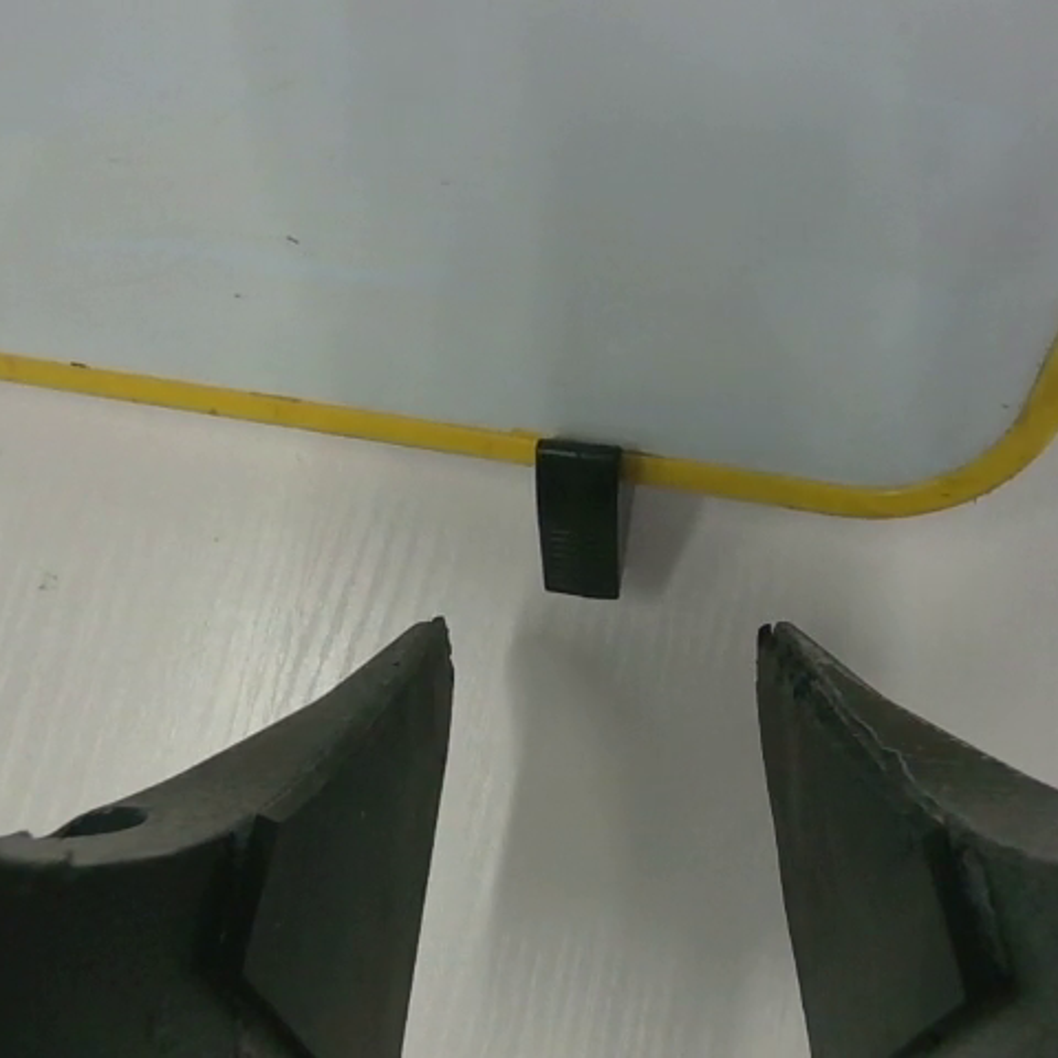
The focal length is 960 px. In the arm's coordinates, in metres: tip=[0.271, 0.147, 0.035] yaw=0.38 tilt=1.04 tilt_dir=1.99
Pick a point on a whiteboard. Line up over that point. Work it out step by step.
Whiteboard: pixel (691, 230)
Going straight down, the gripper lands at: (612, 645)
Error right in the picture ≈ 0.014 m
Error up in the picture ≈ 0.051 m
Picture right, in the arm's axes = (cos(yaw), sin(yaw)) = (cos(0.38), sin(0.38)) = (0.929, 0.371)
Picture up, in the arm's axes = (-sin(yaw), cos(yaw)) = (-0.371, 0.929)
Move = error right × picture right + error up × picture up = 0.014 × (0.929, 0.371) + 0.051 × (-0.371, 0.929) = (-0.006, 0.053) m
New position = tip + move = (0.271, 0.147) + (-0.006, 0.053) = (0.265, 0.200) m
Distance to move = √((-0.006)² + 0.053²) = 0.053 m
Already lined up (within 0.02 m)? 0.053 ≥ 0.02, so no
